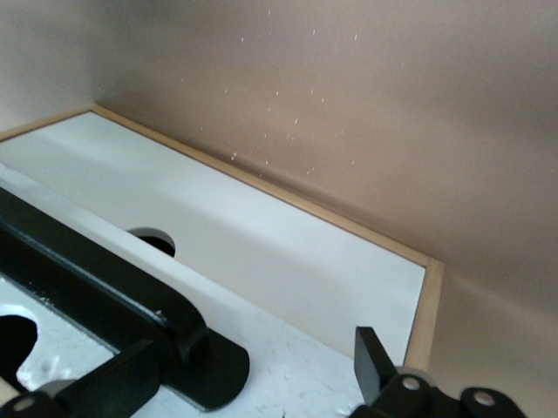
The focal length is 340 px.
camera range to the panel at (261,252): 209 millimetres
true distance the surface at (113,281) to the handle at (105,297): 8 millimetres
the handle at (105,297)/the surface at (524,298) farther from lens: the surface at (524,298)
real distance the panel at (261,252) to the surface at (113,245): 85 millimetres
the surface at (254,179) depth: 260 millimetres
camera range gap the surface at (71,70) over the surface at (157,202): 72 millimetres
